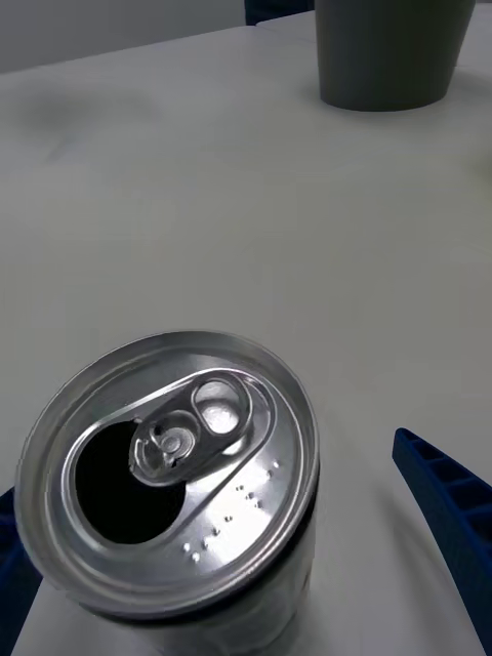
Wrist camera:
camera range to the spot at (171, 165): 0.40 meters
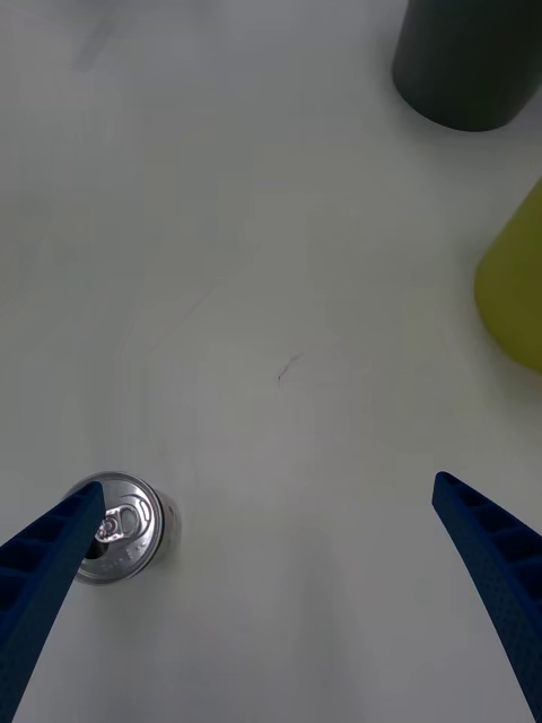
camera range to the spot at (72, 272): 0.36 meters
